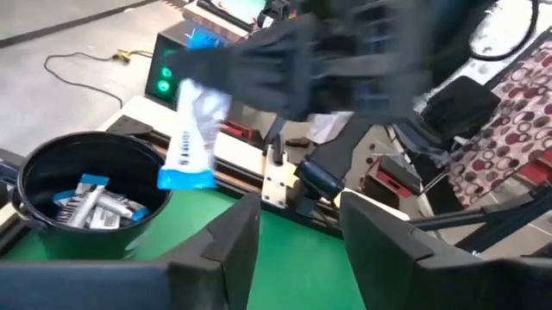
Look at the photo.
- in-plane offset from the gripper's centerline to the blue-and-white bar at (191, 133): Left 0.061 meters and up 0.012 meters.
- the black bucket at (82, 186) distance (gripper tips): 0.352 meters.
- approach-axis distance from the fingertips to the blue-and-white bar at (191, 133): 0.064 meters.
